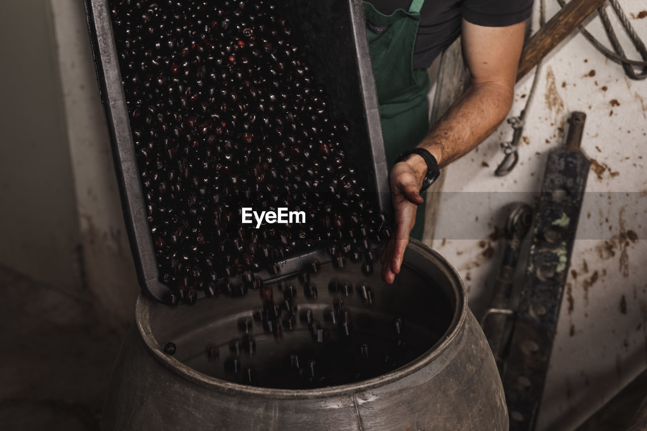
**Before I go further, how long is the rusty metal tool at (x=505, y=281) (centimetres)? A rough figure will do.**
Estimated 42 centimetres.

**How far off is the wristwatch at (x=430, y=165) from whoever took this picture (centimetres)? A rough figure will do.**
Its depth is about 142 centimetres.

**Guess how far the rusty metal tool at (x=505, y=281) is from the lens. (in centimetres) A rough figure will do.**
191 centimetres, roughly.

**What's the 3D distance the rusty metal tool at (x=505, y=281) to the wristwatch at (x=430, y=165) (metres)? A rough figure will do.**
The distance is about 0.61 metres.

